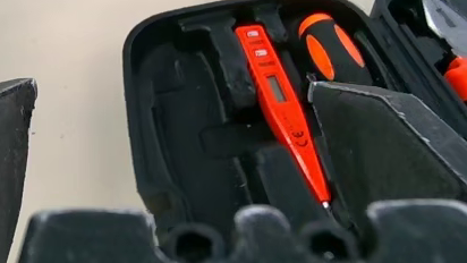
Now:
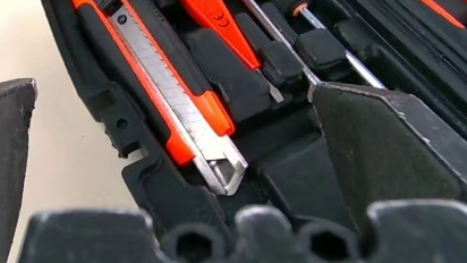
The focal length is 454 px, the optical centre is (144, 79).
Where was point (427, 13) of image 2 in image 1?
out of view
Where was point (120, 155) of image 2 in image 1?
out of view
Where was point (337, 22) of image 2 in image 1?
hidden
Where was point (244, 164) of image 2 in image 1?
out of view
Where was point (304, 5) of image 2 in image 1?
hidden
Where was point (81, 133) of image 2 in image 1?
hidden
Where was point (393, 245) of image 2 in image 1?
on the gripper
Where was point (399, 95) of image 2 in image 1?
on the gripper
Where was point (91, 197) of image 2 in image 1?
out of view
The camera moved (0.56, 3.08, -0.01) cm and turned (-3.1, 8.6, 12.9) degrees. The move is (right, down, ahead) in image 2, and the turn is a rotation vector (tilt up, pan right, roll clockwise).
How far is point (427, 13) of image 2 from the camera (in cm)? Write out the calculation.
Match in image 1: out of view, so can't triangulate
Depth by eye ≈ 21.0 cm
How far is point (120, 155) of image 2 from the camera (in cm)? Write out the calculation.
Match in image 1: out of view, so can't triangulate
Depth by eye ≈ 17.9 cm
